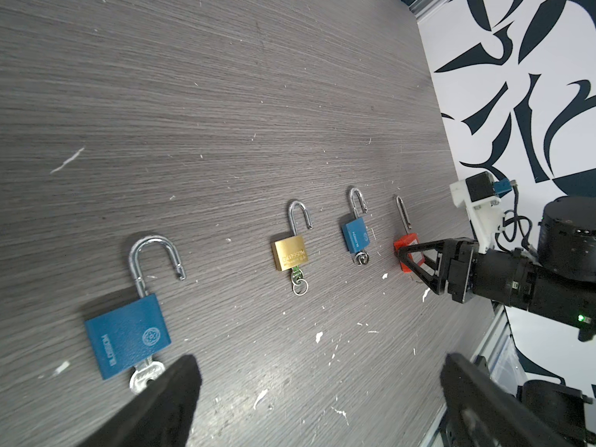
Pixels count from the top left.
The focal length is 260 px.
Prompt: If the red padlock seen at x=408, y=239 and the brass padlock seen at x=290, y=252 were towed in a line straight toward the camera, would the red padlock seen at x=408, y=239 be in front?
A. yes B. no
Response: B

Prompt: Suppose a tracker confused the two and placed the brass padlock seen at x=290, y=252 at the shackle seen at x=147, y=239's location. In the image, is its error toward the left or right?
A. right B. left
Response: B

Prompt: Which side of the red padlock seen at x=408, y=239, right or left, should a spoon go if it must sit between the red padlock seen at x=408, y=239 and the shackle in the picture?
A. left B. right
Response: A

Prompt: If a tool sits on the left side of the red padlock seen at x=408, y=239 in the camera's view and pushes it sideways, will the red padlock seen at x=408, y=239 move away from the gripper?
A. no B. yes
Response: B

